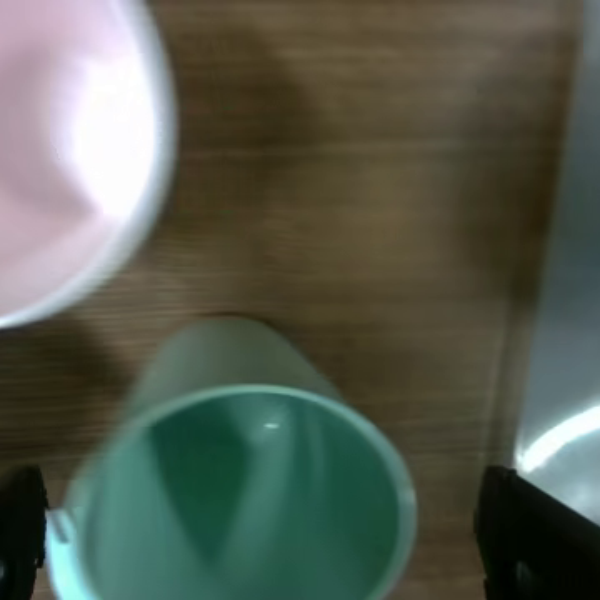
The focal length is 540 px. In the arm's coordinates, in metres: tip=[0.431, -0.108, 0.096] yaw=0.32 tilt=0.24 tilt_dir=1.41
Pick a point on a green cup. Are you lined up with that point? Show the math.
Green cup: at (245, 490)
Where the gripper would land: (232, 341)
Offset right in the image ≈ 0.004 m
Offset up in the image ≈ -0.052 m
Image right, in the arm's axes = (cos(yaw), sin(yaw)) = (cos(0.32), sin(0.32)) = (0.949, 0.315)
Image up, in the arm's axes = (-sin(yaw), cos(yaw)) = (-0.315, 0.949)
Move = offset right × image right + offset up × image up = 0.004 × (0.949, 0.315) + (-0.052) × (-0.315, 0.949) = (0.020, -0.048) m
Goal = tip + move = (0.431, -0.108) + (0.020, -0.048) = (0.451, -0.156) m
Distance to move = √(0.020² + (-0.048)²) = 0.052 m
Lined up (within 0.02 m)? 0.052 ≥ 0.02, so no
